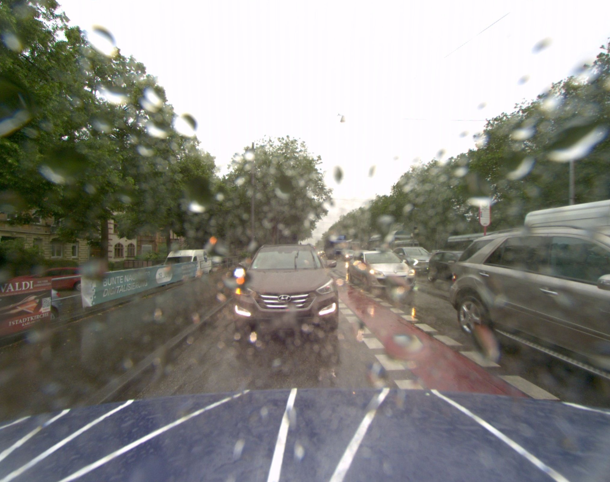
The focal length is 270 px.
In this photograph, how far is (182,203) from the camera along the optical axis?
2894cm

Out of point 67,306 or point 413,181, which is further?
point 413,181

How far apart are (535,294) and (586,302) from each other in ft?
2.12

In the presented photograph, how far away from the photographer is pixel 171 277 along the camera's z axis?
10099 millimetres

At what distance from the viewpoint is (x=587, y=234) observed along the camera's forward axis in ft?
19.3

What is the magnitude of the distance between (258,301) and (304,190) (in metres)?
30.8

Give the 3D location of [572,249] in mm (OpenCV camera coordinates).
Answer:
(3019, 103, 3211)

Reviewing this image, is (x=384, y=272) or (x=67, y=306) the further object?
(x=384, y=272)

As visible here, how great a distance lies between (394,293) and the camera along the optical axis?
9.38 m

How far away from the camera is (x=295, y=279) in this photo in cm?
512

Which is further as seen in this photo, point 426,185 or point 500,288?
point 426,185

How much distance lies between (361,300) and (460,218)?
54.2 metres

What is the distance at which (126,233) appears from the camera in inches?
1139

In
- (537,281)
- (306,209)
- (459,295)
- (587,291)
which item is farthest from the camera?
(306,209)

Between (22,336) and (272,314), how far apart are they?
4230mm

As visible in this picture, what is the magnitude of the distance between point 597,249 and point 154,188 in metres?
21.6

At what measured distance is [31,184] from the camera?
25.5 feet

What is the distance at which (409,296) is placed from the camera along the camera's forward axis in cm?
936

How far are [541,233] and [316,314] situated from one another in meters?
6.35

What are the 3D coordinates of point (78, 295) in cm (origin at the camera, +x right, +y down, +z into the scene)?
(-486, 116, 559)

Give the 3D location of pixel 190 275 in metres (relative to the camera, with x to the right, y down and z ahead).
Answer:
(-5.24, 1.57, 12.18)

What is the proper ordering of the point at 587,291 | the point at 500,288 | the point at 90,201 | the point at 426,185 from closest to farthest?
1. the point at 587,291
2. the point at 500,288
3. the point at 90,201
4. the point at 426,185

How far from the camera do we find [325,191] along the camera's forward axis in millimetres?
44169
